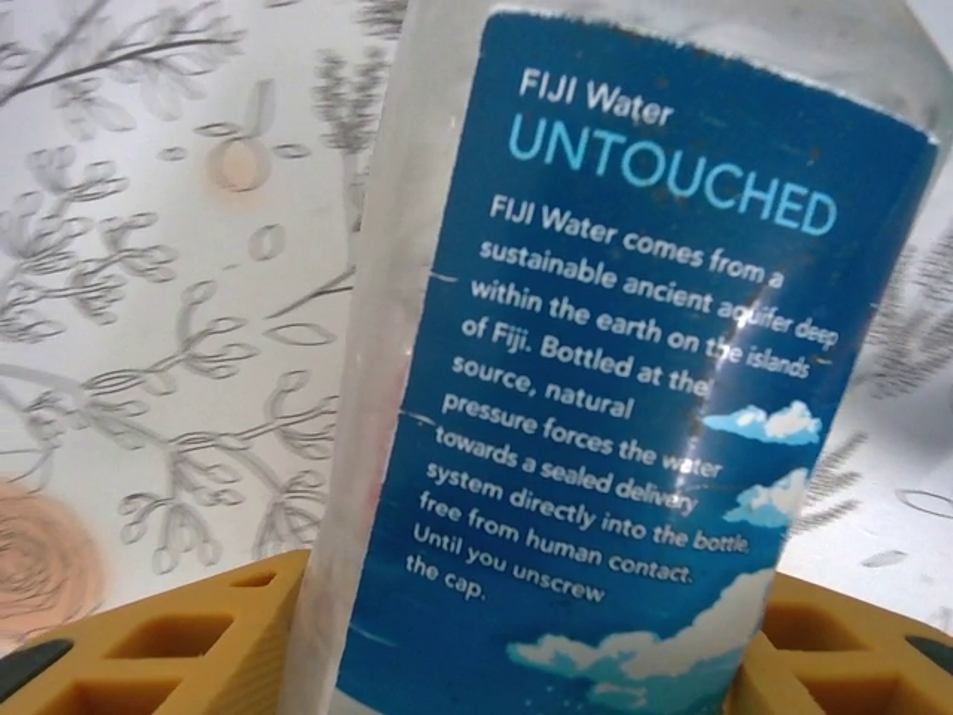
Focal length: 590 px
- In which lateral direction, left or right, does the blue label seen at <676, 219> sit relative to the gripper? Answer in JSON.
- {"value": "right"}
